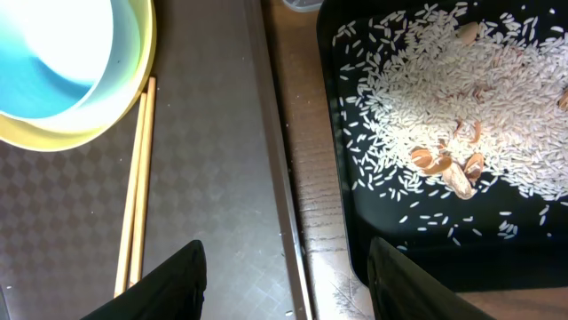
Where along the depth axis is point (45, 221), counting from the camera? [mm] 251 millimeters
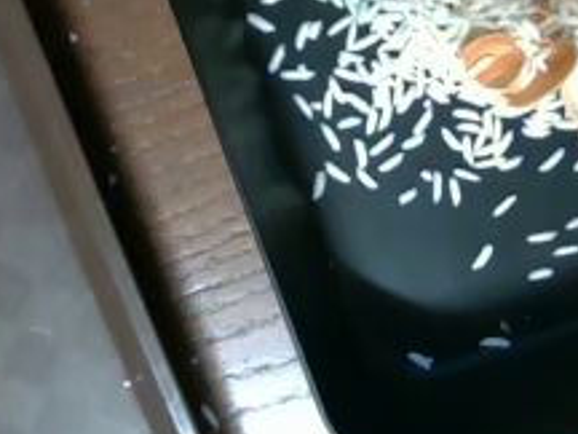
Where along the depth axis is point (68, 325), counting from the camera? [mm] 212 millimeters
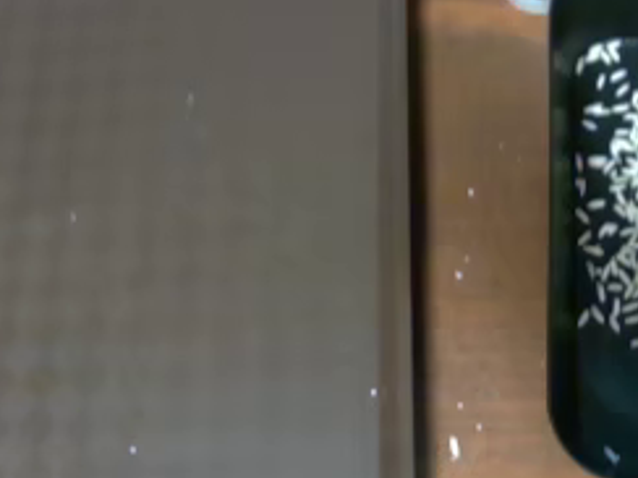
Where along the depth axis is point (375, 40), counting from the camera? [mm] 351 millimeters
